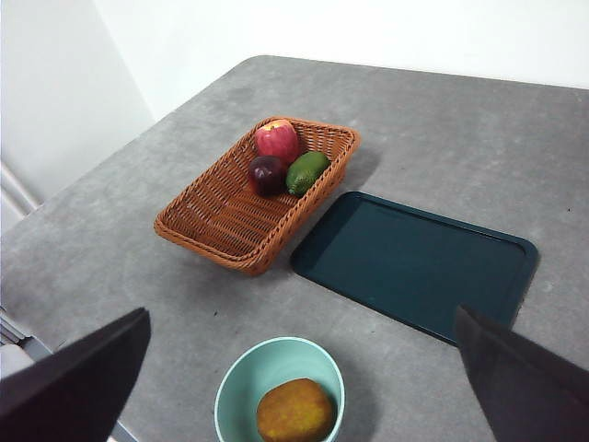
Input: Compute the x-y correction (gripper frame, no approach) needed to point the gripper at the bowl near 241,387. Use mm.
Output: Move the gripper 61 millimetres left and 237 millimetres down.
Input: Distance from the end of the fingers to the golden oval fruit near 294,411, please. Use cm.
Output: The golden oval fruit near 294,411 is 29 centimetres away.
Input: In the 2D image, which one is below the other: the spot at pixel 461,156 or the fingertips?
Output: The fingertips appear below the spot at pixel 461,156 in the 2D image.
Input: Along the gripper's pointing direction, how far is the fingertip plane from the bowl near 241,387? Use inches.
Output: About 9 inches.
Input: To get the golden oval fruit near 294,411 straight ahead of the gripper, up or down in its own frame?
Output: The gripper should go down.
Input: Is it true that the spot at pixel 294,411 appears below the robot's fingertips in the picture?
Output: Yes.
